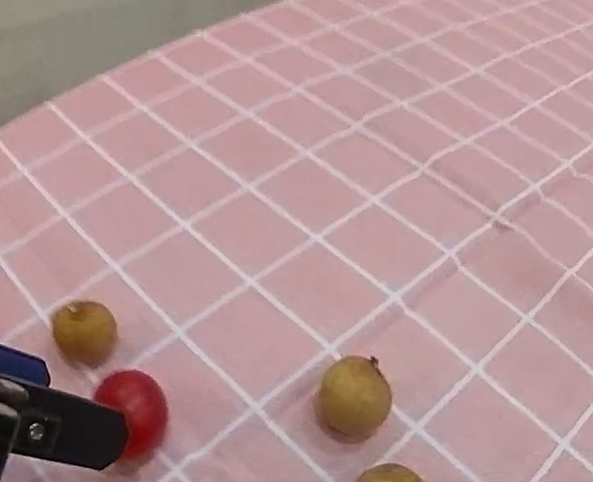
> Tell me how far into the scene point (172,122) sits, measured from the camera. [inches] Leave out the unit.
13.5
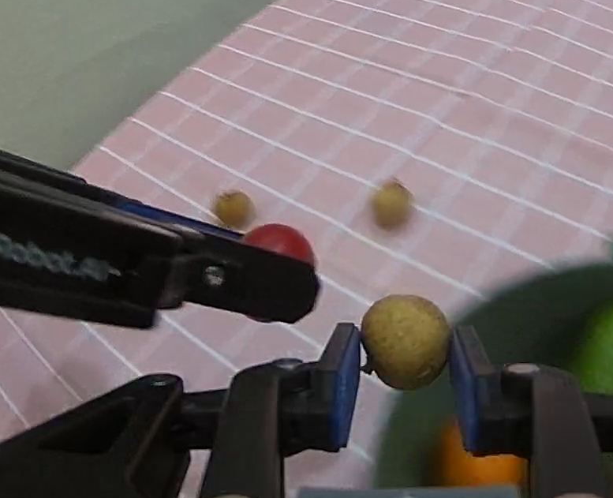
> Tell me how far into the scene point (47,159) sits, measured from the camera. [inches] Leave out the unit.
19.9
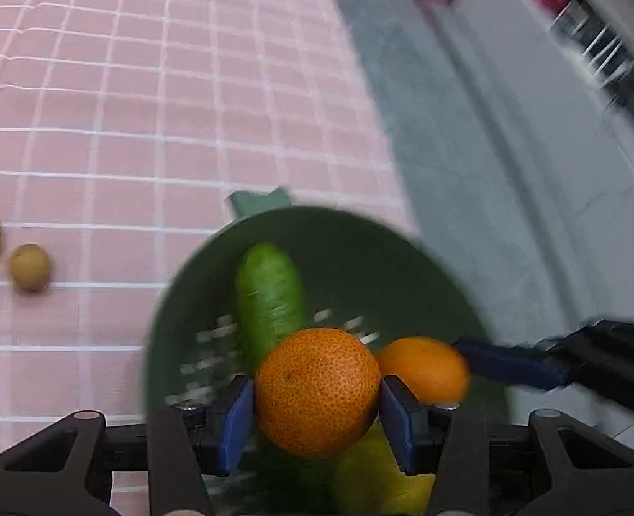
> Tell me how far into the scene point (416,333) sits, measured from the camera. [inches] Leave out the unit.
11.1
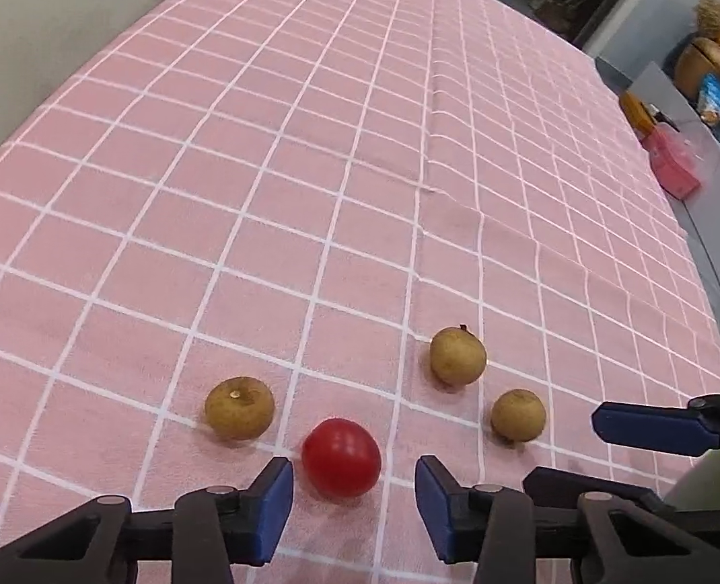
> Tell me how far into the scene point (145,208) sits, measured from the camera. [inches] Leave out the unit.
9.1
